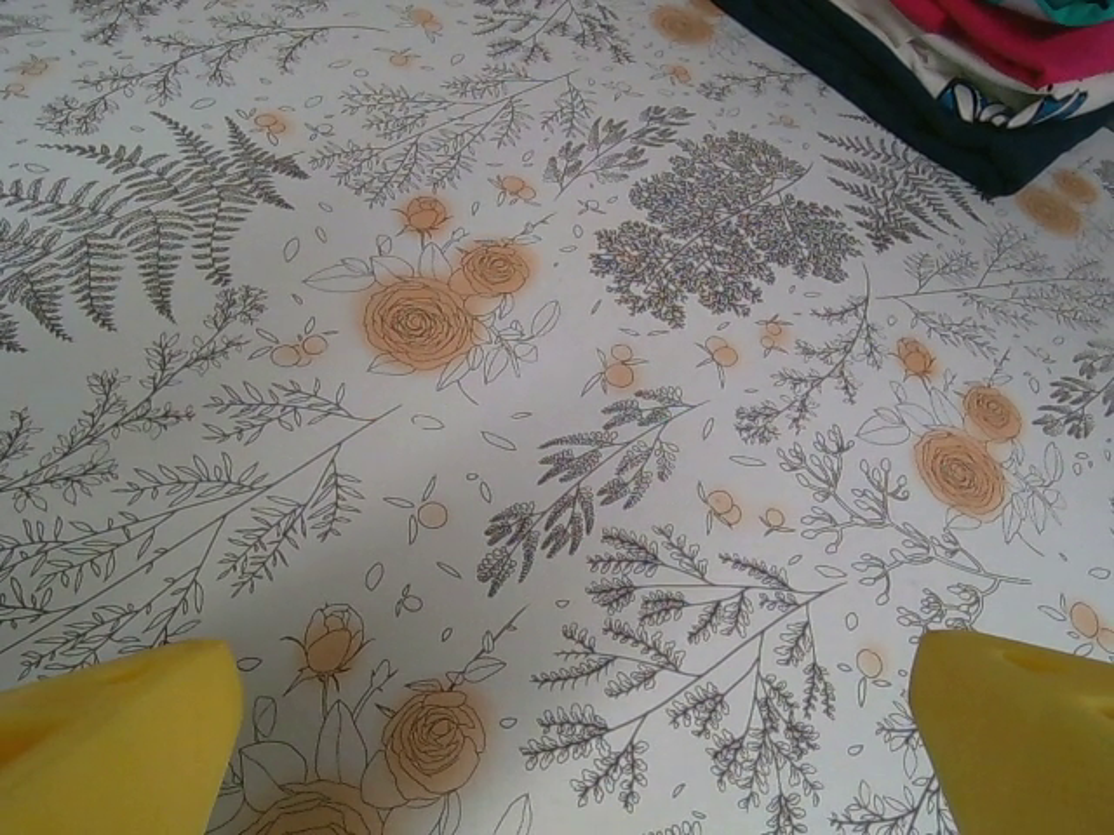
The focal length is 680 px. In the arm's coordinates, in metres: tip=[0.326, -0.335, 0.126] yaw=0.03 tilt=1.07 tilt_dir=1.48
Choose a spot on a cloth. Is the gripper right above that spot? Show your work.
Cloth: at (813, 33)
Spot straight below the gripper: (491, 769)
Gap right in the picture: about 0.169 m
Gap up in the picture: about 0.396 m
Picture right, in the arm's axes = (cos(yaw), sin(yaw)) = (cos(0.03), sin(0.03)) = (1.000, 0.030)
Picture up, in the arm's axes = (-sin(yaw), cos(yaw)) = (-0.030, 1.000)
Move = gap right * picture right + gap up * picture up = 0.169 * (1.000, 0.030) + 0.396 * (-0.030, 1.000) = (0.157, 0.401) m
New position = tip + move = (0.326, -0.335) + (0.157, 0.401) = (0.483, 0.066) m
Distance to move = sqrt(0.157^2 + 0.401^2) = 0.431 m
Lined up (within 0.02 m)? 0.431 >= 0.02, so no
